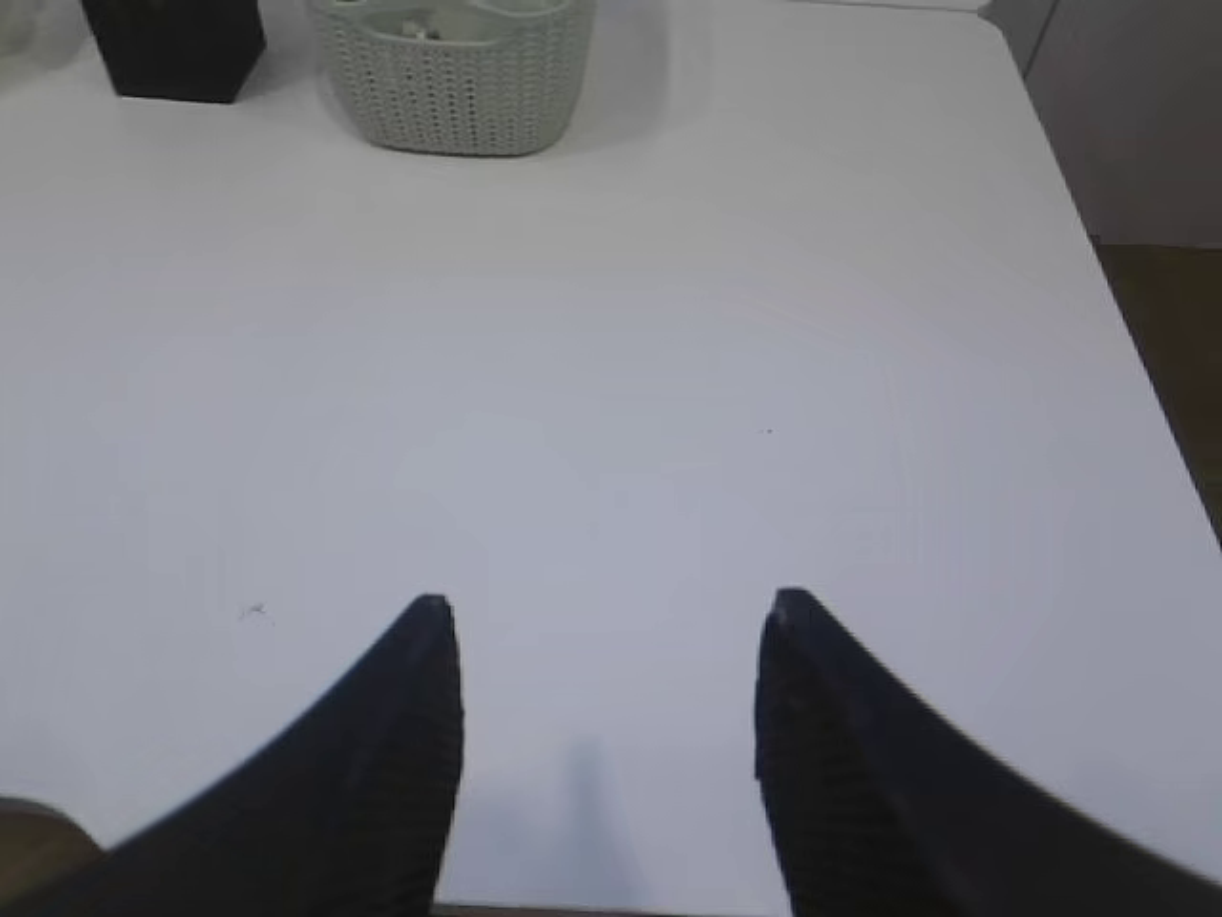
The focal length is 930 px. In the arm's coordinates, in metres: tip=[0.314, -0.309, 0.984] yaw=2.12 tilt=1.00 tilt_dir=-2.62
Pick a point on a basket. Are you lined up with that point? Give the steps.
Basket: pixel (453, 86)
Where the gripper would land, going straight down: (571, 866)
Error right in the image ~ -0.064 m
Error up in the image ~ 0.374 m
Image right, in the arm's axes = (cos(yaw), sin(yaw)) = (cos(2.12), sin(2.12)) = (-0.522, 0.853)
Image up, in the arm's axes = (-sin(yaw), cos(yaw)) = (-0.853, -0.522)
Move = error right * image right + error up * image up = -0.064 * (-0.522, 0.853) + 0.374 * (-0.853, -0.522) = (-0.286, -0.250) m
Target = tip + move = (0.314, -0.309) + (-0.286, -0.250) = (0.028, -0.559) m
Length of the move = sqrt((-0.286)**2 + (-0.250)**2) = 0.380 m
Lined up (within 0.02 m)? 0.380 >= 0.02, so no
